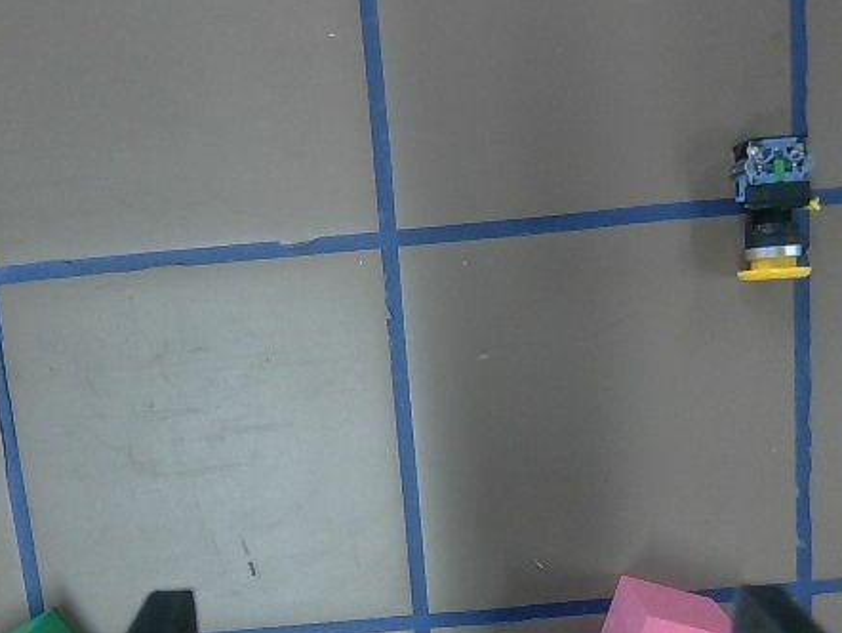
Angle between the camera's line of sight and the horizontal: 84°
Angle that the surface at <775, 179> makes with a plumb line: 83°
